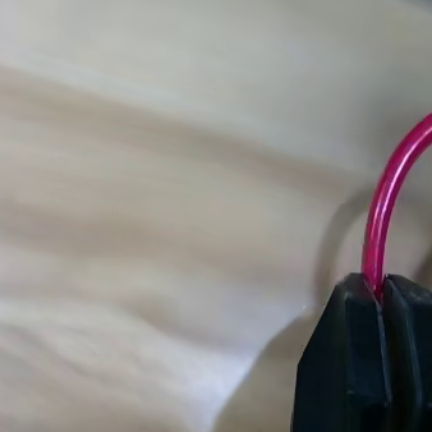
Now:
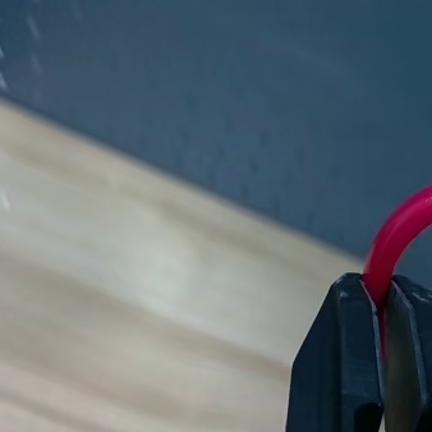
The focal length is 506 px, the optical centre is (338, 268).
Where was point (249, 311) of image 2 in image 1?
[127, 73]
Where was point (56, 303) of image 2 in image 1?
out of view
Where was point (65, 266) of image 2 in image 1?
out of view
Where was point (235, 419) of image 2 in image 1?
[103, 249]
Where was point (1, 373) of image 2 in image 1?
out of view
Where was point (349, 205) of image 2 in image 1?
out of view
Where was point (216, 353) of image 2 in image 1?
[66, 144]
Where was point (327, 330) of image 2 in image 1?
on the gripper
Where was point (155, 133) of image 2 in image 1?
out of view
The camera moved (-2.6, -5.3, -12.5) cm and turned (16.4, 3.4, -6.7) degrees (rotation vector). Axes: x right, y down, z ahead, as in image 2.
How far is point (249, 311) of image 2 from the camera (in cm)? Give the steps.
In image 1: (127, 73)
Lens distortion: small
Corrected for the turn = (127, 73) rotated by (-16.4, -3.4, 6.7) degrees = (122, 200)
Parallax in x = 122 - 249 = -127 px
Pixels from centre = 122 - 338 = -216 px
Depth = (focal length * move right - pixels from centre * move ahead) / parallax = (506 * (-2.6) - (-216) * (-12.5)) / (-127) = (-1315.6 - 2700) / (-127) = -4015.6 / (-127) = 31.6 cm
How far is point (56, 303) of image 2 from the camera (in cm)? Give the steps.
In image 1: out of view, so can't triangulate
Depth by eye ~ 28.0 cm
